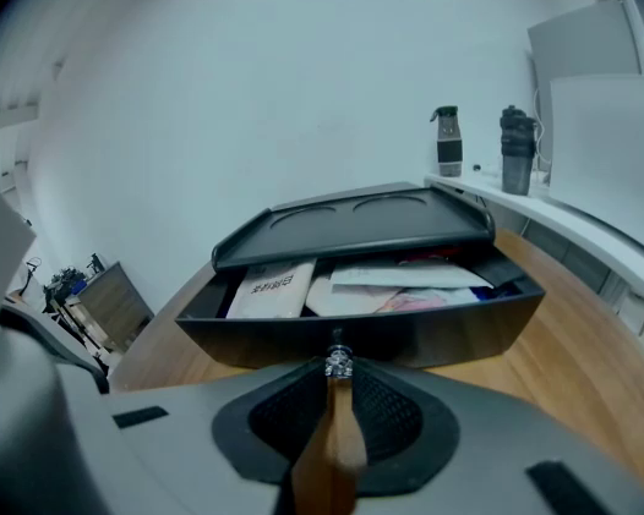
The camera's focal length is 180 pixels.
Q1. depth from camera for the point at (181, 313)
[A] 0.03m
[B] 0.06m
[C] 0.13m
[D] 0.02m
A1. C

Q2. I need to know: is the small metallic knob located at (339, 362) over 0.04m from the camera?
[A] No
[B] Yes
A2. B

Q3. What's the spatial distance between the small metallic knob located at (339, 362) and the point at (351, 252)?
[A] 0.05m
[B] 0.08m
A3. B

